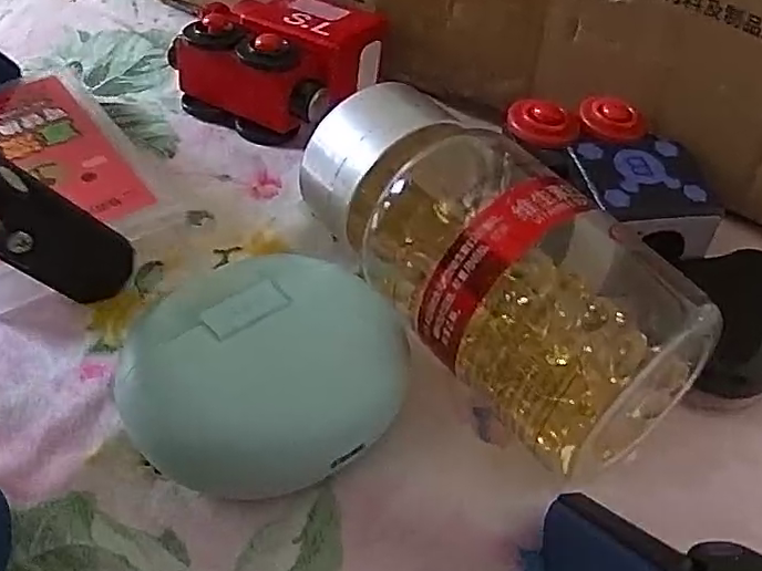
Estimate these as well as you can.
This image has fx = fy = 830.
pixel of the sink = Not visible.
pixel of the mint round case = (263, 383)
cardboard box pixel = (583, 12)
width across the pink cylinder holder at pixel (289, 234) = Not visible.
